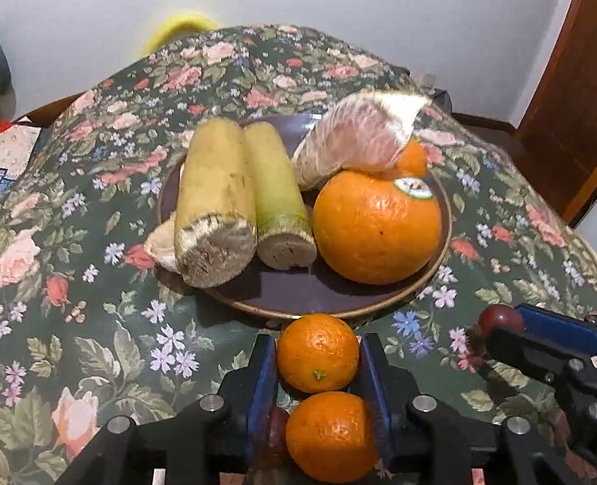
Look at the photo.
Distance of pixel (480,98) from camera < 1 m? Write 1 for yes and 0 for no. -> 0
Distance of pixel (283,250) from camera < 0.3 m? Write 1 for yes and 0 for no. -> 1
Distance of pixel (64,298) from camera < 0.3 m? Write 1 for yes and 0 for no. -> 1
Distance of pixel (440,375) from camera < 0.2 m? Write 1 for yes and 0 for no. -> 1
